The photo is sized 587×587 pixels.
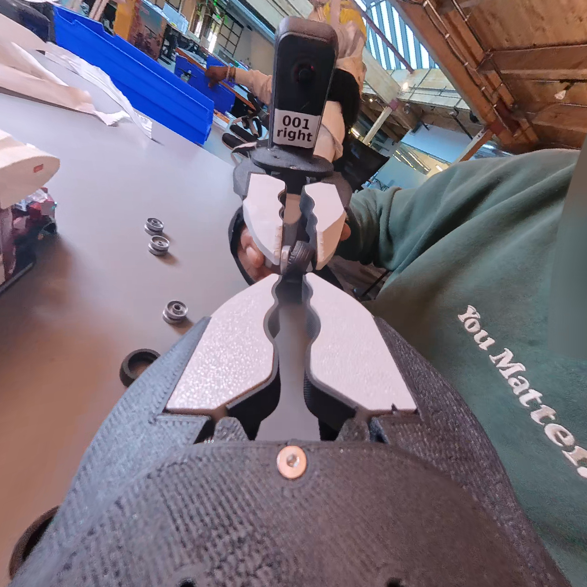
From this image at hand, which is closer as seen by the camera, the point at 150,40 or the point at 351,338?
the point at 351,338

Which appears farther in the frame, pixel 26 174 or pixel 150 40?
pixel 150 40

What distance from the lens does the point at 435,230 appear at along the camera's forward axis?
0.304 metres

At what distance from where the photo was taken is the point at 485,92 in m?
4.209

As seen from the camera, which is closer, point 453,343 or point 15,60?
point 453,343

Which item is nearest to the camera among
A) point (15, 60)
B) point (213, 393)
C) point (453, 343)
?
point (213, 393)

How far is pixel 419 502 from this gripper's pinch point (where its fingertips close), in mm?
113

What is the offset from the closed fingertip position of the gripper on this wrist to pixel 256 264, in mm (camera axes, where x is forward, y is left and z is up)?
(45, 28, 13)

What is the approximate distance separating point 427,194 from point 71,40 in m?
0.702

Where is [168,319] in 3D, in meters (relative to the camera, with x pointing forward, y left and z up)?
(0.196, 0.100, -0.021)

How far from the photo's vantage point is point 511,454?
163 millimetres

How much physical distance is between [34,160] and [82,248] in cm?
8.7

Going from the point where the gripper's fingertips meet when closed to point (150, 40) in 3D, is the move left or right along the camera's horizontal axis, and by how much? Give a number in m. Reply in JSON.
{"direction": "left", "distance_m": 0.555}

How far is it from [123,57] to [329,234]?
62.5 centimetres

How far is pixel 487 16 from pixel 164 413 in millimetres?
5624

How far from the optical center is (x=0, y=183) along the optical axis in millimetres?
115

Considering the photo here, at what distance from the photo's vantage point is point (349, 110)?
21.94 inches

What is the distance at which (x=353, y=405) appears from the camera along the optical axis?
6.5 cm

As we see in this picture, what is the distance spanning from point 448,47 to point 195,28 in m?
4.531

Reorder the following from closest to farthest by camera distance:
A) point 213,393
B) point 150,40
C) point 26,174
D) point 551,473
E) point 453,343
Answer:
point 213,393 < point 26,174 < point 551,473 < point 453,343 < point 150,40

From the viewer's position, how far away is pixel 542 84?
3545mm

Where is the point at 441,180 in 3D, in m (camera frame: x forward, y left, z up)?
(0.331, -0.199, 0.151)

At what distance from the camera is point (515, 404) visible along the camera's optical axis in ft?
0.565

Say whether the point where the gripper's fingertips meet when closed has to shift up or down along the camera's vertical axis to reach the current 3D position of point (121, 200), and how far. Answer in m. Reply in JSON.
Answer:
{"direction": "up", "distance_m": 0.095}

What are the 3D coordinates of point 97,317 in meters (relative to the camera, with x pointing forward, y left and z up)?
(0.170, 0.136, -0.017)

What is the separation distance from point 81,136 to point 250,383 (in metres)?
0.427

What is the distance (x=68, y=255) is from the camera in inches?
7.53
